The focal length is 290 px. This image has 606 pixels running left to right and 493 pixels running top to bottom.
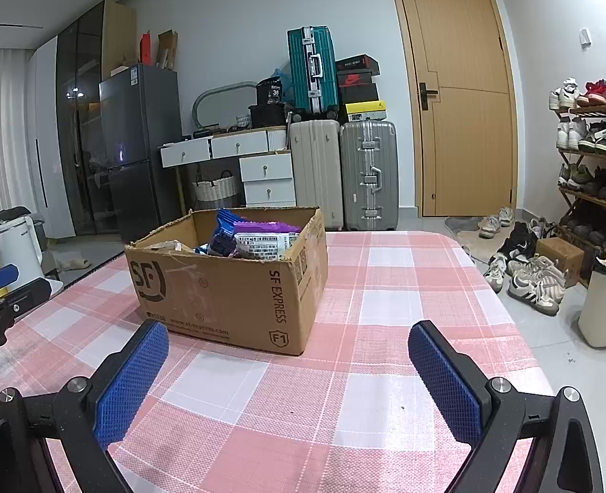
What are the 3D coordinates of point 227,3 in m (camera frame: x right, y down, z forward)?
(-0.712, -2.393, 2.075)

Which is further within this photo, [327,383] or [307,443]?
[327,383]

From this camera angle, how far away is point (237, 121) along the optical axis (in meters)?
2.317

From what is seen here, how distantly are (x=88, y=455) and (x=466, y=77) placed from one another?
9.932 ft

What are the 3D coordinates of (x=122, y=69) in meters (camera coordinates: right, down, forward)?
(-1.703, -1.693, 2.017)

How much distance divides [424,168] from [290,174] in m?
1.243

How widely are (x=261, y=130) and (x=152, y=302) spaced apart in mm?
1944

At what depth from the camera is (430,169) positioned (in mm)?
2426

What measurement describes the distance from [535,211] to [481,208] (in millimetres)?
595

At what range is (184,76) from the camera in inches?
94.32

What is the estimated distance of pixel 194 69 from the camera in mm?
2361

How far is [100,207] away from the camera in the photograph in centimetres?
257.2

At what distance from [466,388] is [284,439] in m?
0.181

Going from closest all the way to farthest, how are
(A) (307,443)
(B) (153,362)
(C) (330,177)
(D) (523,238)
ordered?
(B) (153,362) → (A) (307,443) → (D) (523,238) → (C) (330,177)

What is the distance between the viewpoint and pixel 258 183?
86.46 inches

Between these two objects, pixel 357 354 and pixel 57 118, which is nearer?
pixel 357 354

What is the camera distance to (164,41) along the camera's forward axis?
221.4 centimetres

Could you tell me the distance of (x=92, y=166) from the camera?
241.8cm

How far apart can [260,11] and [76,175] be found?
260.8cm

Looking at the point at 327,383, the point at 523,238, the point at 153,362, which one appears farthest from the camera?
the point at 523,238

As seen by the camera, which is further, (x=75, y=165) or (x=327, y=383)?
(x=75, y=165)

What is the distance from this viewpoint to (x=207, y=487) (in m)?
0.149

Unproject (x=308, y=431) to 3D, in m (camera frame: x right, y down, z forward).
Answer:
(0.007, 0.149, 0.203)
